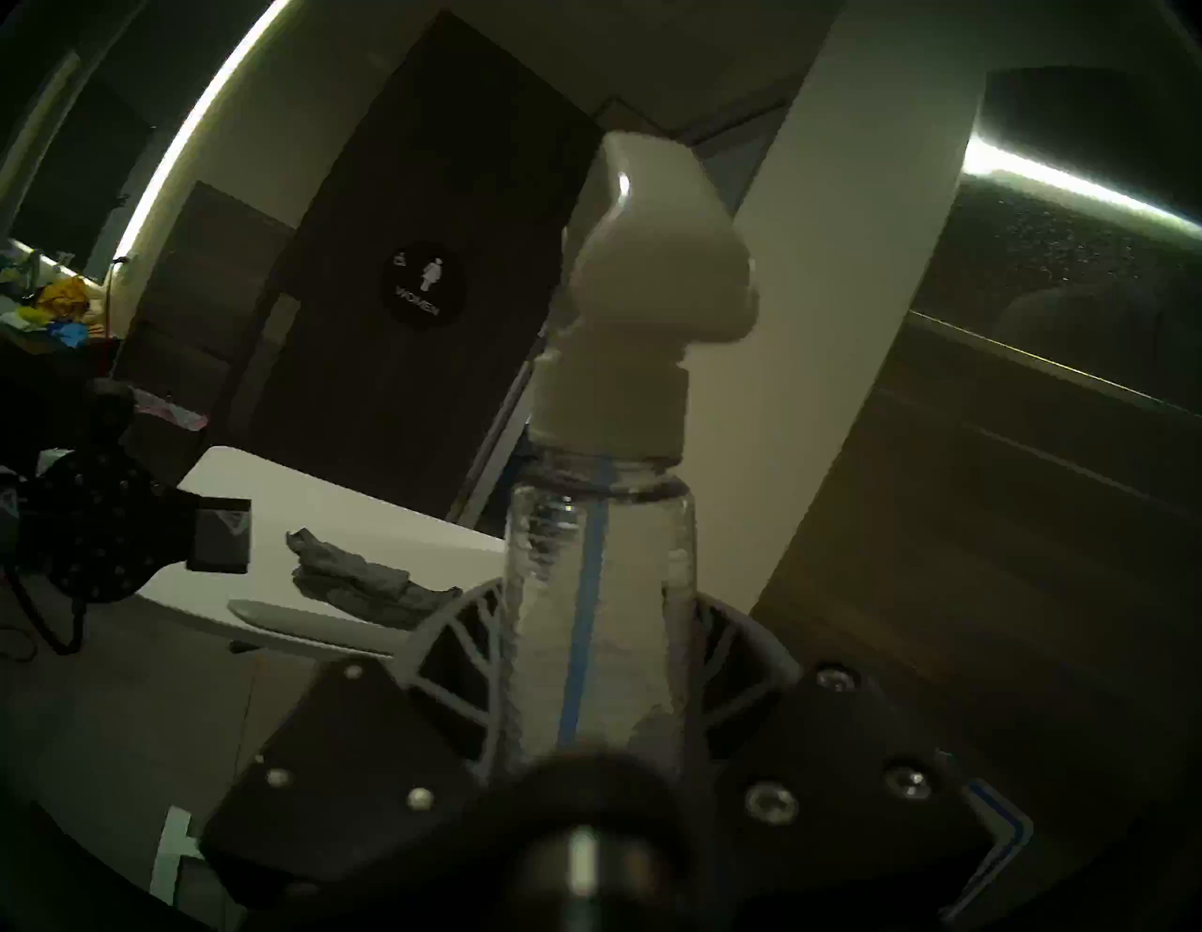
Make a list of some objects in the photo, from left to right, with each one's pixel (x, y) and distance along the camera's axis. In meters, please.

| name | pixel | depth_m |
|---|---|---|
| gray cloth | [377, 594] | 0.534 |
| black restroom sign | [422, 283] | 1.547 |
| dark brown door | [422, 272] | 1.532 |

